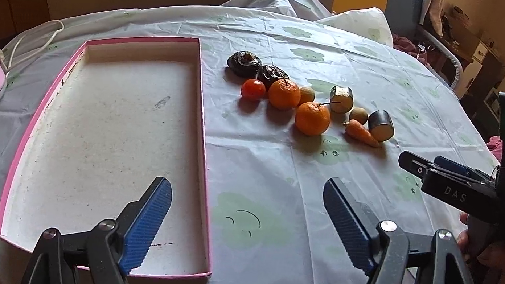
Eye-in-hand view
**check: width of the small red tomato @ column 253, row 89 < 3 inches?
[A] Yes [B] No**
[A] Yes

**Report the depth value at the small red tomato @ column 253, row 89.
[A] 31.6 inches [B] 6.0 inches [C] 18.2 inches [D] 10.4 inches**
[D] 10.4 inches

